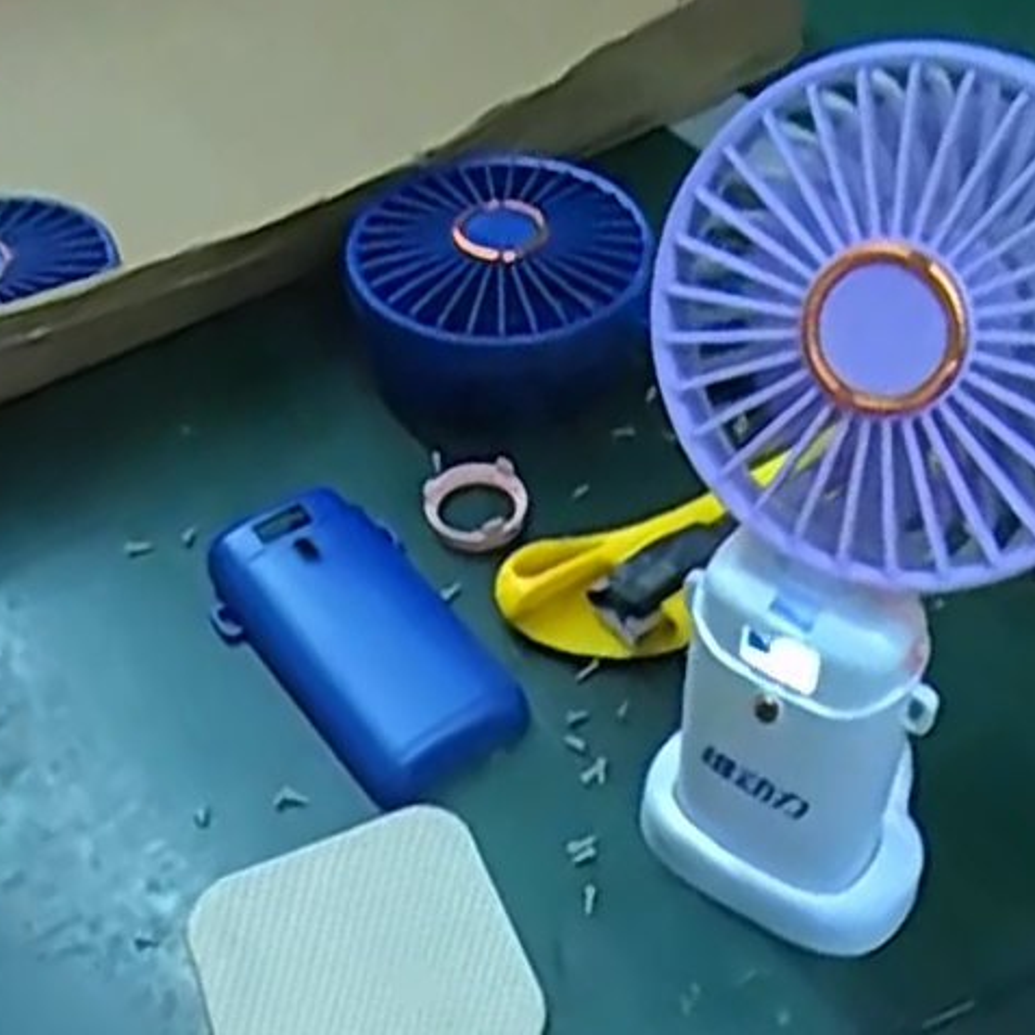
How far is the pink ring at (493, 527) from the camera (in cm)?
41.3
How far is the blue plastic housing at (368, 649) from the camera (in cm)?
37.6
